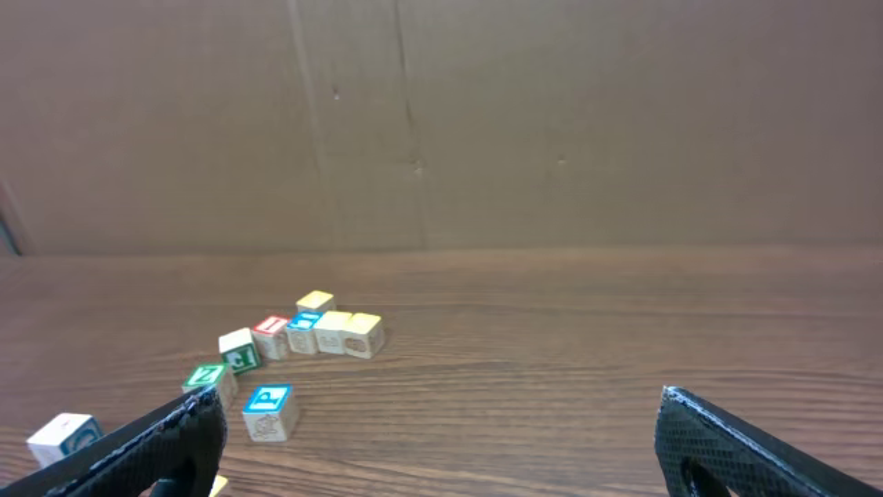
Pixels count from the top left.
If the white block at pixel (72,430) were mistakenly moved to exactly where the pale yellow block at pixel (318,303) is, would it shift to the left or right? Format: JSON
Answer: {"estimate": "right"}
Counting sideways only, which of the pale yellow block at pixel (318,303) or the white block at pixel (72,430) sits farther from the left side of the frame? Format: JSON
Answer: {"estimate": "the pale yellow block"}
